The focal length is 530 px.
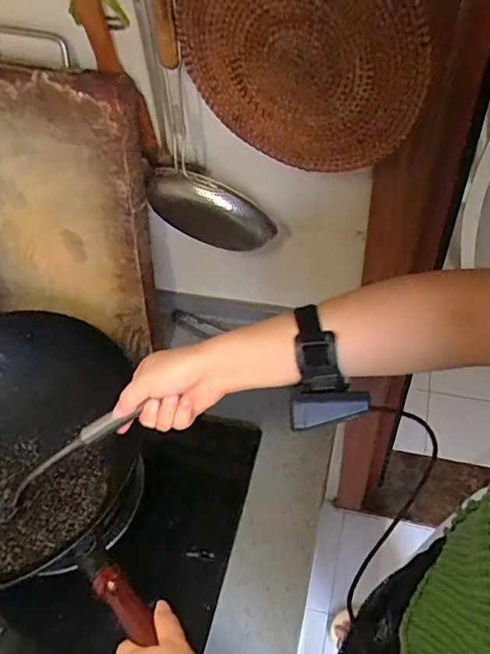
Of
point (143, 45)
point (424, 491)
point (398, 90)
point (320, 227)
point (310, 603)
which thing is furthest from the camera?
point (424, 491)

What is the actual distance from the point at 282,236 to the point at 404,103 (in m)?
0.294

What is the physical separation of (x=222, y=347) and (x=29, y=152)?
33.9 centimetres

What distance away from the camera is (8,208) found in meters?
0.707

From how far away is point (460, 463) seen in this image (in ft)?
4.756

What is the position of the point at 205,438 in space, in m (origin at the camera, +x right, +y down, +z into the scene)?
(-0.056, 0.161, 0.766)

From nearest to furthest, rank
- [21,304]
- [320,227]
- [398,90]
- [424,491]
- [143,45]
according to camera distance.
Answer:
[398,90]
[143,45]
[320,227]
[21,304]
[424,491]

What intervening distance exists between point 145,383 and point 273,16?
0.328 m

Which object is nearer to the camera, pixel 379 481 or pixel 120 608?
pixel 120 608

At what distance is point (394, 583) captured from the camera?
49.0 cm

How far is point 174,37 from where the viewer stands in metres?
0.505

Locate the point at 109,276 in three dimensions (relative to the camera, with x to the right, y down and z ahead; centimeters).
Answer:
(-17.7, -6.6, 70.9)

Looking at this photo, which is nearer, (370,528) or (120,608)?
(120,608)

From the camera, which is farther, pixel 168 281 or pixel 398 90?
pixel 168 281

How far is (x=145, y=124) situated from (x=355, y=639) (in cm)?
59.4

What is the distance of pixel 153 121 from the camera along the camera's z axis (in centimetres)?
63.0

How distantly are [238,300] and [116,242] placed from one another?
25.4 cm

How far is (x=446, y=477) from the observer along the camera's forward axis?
1.404 meters

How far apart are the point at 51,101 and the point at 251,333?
34.1cm

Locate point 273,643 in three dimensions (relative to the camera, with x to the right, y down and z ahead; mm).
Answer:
(33, 359, 595)

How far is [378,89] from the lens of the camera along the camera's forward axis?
451 mm

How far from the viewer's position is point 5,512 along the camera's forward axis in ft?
2.054

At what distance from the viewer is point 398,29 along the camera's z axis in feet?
1.292
